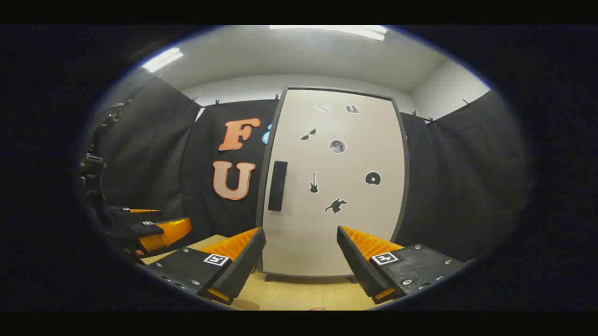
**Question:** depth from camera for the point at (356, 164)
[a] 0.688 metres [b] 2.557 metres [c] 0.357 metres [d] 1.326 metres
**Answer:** c

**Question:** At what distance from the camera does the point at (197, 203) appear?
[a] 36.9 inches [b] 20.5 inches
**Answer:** a

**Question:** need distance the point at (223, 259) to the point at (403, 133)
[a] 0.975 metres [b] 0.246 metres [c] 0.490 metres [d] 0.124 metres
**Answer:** c

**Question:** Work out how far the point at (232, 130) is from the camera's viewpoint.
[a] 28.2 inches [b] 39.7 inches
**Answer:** b

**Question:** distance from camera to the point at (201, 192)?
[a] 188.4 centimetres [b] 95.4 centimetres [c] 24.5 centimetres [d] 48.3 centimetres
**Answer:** b

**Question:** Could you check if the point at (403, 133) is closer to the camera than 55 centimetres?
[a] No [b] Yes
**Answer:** b

